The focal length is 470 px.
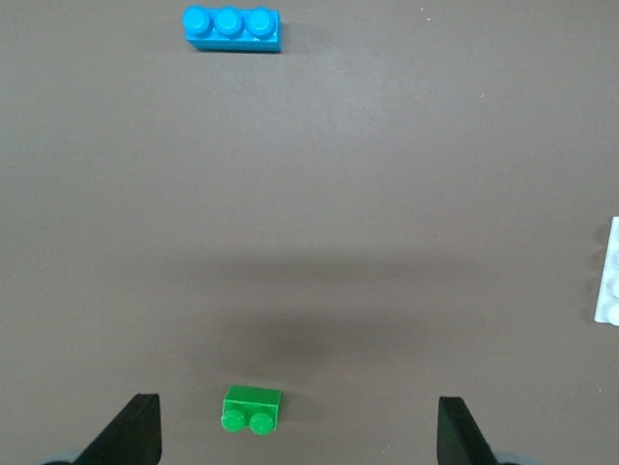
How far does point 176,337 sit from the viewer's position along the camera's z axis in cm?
56.9

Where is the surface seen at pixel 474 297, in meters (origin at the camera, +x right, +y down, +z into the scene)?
(0.195, 0.077, 0.546)

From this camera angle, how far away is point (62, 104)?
533 millimetres

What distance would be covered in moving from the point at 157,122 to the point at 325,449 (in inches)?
17.27

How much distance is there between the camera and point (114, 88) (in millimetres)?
528

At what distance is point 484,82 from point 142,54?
0.377 meters

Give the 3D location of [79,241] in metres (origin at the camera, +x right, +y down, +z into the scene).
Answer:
(-0.265, 0.011, 0.555)

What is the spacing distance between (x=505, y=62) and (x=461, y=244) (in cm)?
20.6

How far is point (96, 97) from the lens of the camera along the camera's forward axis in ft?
1.740

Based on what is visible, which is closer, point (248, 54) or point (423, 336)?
point (248, 54)

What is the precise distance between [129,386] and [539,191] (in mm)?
537

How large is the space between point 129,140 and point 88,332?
0.234 meters

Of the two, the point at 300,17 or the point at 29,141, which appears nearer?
the point at 300,17

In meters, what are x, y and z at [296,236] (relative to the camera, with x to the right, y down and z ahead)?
(-0.015, 0.005, 0.544)

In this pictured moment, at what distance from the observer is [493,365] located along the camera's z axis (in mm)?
558

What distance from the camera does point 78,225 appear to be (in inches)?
21.76

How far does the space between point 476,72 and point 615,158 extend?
18.9cm

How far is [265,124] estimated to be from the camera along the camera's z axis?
0.527 metres

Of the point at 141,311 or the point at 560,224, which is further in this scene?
the point at 141,311

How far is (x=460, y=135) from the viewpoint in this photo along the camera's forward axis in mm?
519

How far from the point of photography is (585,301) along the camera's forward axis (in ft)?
1.780
